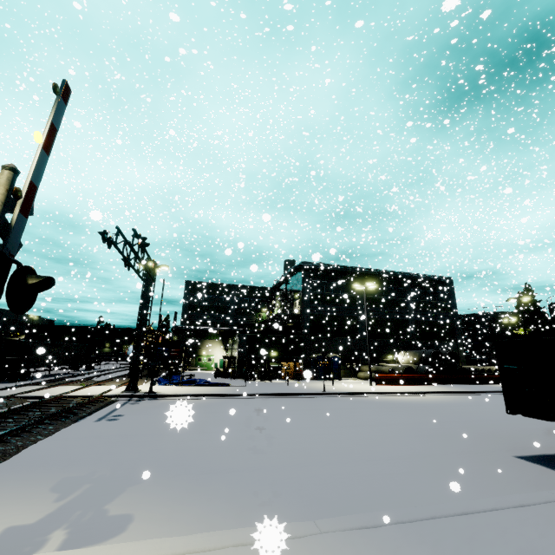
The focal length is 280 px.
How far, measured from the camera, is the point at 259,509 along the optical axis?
5.22 meters

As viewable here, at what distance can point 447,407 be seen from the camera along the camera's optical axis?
17.0 meters

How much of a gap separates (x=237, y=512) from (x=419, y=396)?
20.6 meters

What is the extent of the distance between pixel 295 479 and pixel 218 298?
146ft

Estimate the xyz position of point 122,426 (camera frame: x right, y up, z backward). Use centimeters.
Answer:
(-611, -587, -1095)

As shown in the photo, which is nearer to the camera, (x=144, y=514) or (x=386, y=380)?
(x=144, y=514)

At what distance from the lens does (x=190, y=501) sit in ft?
17.9

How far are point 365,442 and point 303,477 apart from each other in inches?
149

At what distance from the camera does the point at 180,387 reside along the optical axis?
21.8 m

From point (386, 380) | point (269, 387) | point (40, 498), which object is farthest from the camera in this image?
point (386, 380)

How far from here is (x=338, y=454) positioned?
8273 millimetres

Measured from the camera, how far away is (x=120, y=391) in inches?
733

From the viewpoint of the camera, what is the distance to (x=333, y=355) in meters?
33.4

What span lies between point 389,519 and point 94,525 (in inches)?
188

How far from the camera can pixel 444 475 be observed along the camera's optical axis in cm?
695

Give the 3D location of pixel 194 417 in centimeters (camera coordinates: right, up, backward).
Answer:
(-379, -641, -1270)

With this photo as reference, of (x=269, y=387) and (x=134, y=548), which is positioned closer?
(x=134, y=548)

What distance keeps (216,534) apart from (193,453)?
15.1 feet

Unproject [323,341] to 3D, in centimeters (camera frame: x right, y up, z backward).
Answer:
(586, -820, -3572)

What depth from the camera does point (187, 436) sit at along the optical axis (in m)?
9.76

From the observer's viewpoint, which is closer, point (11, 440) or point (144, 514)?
point (144, 514)

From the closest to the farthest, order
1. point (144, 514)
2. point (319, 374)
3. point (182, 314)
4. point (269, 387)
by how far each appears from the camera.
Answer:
point (144, 514) < point (269, 387) < point (319, 374) < point (182, 314)

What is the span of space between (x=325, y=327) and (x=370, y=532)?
3258cm
